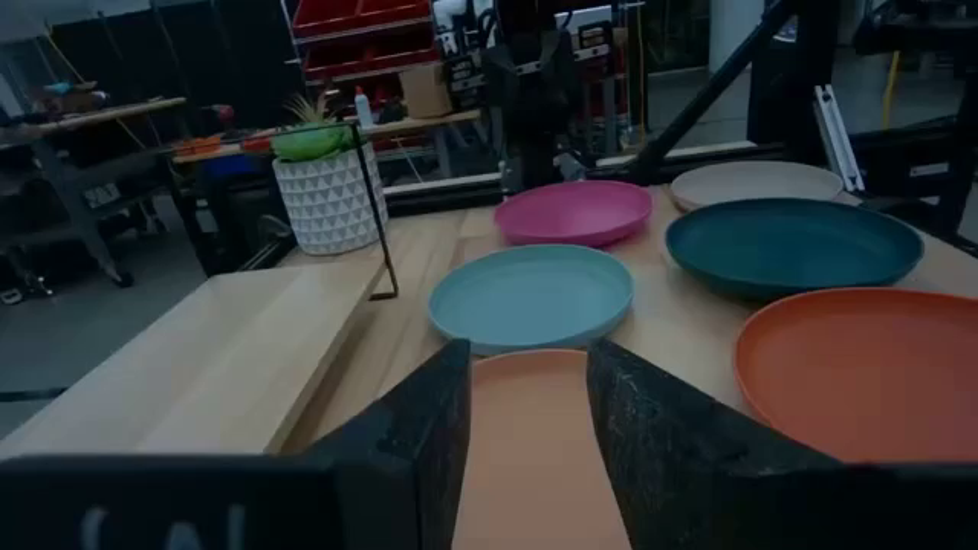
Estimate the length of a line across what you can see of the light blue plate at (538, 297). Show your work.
True size ≈ 17.6 cm
Edge pixels: (430, 308), (631, 289)
Apparent size = √((631 − 430)² + (308 − 289)²) = 202 px
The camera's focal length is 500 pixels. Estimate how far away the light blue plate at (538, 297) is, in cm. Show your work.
Depth = focal length × true size / apparent size = 500 × 17.6 / 202 = 43.6 cm
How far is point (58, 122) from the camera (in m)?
2.939
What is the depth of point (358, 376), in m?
0.393
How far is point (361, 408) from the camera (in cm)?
35.6
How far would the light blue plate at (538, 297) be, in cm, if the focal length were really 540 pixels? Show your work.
Depth = focal length × true size / apparent size = 540 × 17.6 / 202 = 47.0 cm
